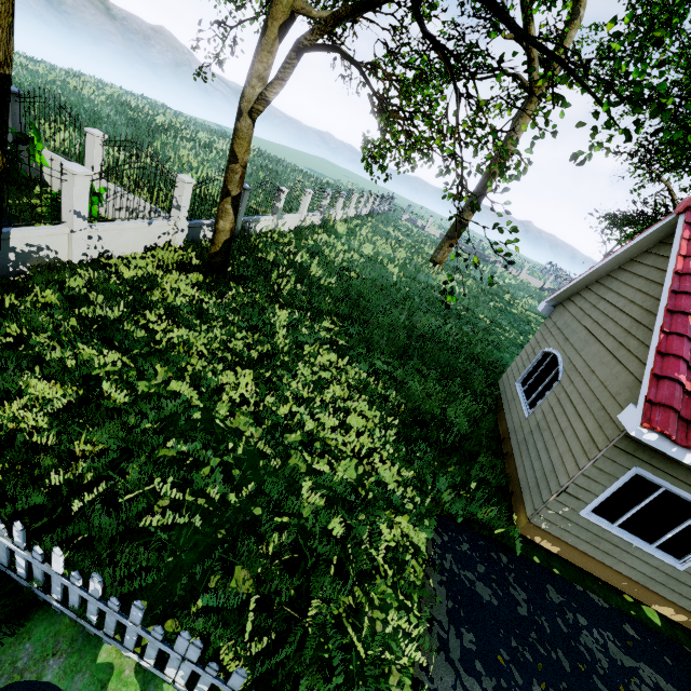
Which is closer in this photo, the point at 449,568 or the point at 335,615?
the point at 335,615

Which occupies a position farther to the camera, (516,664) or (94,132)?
(94,132)

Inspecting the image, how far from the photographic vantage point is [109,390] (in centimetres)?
575

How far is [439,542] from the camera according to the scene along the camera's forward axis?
6.00 meters

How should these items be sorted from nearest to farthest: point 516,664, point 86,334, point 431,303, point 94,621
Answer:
point 94,621
point 516,664
point 86,334
point 431,303

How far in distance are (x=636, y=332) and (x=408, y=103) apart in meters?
7.73

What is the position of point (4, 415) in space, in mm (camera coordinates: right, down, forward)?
(-4668, 954, 4734)

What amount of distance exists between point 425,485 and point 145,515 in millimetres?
4780

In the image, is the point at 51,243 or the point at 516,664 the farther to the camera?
the point at 51,243

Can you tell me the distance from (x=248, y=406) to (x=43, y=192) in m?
11.4

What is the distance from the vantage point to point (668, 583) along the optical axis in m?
6.45

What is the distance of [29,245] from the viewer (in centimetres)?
732

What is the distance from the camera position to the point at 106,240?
8945mm

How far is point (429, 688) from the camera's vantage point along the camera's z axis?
13.9ft

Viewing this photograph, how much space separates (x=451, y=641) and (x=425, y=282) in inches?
735

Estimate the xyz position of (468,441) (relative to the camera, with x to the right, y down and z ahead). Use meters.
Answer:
(3.20, 2.50, 9.02)

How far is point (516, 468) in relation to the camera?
27.0 ft

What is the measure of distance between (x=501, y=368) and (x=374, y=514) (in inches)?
412

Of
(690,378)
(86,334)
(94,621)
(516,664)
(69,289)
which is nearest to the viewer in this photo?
(94,621)

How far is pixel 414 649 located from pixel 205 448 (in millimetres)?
4136

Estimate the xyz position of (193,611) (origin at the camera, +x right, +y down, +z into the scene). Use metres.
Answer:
(-1.76, 3.10, 4.02)

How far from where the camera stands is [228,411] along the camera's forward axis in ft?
22.2

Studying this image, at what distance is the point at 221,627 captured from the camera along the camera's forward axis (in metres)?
3.98
